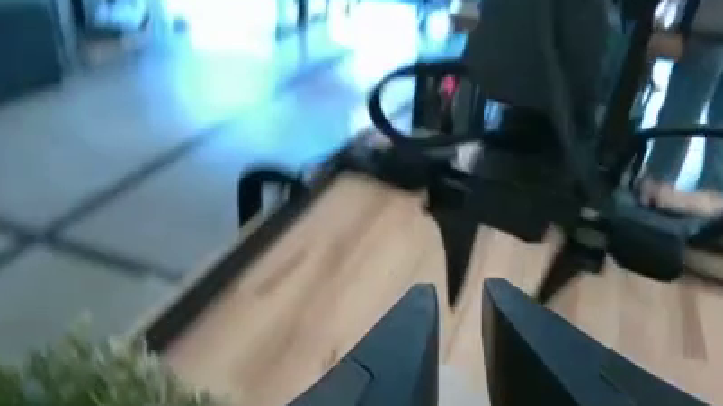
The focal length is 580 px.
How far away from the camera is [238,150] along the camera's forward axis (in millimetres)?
2741

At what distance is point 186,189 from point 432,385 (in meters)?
2.437

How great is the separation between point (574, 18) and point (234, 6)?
15.167 ft

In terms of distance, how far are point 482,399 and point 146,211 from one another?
1973 millimetres

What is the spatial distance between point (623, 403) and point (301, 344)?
0.520 meters

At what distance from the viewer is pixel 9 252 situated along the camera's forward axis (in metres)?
1.989

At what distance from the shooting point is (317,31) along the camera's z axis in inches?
173.56

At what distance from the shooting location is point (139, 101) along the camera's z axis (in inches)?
123.63

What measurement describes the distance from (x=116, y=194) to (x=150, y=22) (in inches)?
87.44

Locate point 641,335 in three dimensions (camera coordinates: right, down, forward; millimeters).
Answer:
(293, 138, 588)

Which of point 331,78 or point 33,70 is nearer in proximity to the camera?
point 33,70

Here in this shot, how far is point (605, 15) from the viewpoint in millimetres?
240

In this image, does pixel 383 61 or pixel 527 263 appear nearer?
pixel 527 263

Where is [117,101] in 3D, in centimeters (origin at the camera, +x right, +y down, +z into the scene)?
(-126.0, -52.9, 311.9)

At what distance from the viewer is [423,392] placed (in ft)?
0.215

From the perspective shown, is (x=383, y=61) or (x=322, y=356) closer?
(x=322, y=356)

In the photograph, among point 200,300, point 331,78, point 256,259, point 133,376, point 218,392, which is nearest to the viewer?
point 133,376

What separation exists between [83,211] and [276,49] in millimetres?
2175

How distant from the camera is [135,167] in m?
2.523

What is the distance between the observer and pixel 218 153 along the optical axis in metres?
2.691

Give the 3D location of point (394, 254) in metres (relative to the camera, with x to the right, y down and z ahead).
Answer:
(0.041, 0.061, 0.695)

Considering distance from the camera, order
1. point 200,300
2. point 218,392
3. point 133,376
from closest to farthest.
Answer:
1. point 133,376
2. point 218,392
3. point 200,300

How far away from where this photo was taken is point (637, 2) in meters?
0.279
